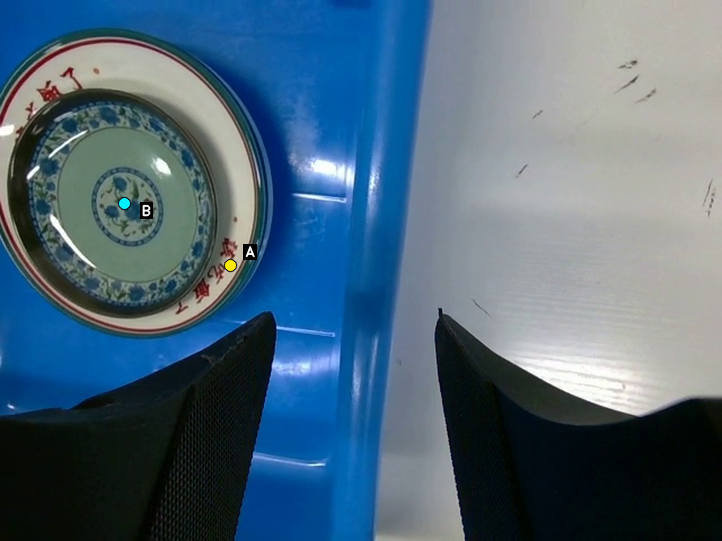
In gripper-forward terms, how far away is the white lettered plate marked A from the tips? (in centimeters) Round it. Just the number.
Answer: 11
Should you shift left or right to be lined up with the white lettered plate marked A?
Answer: left
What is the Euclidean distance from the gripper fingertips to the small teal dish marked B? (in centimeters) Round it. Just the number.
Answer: 23
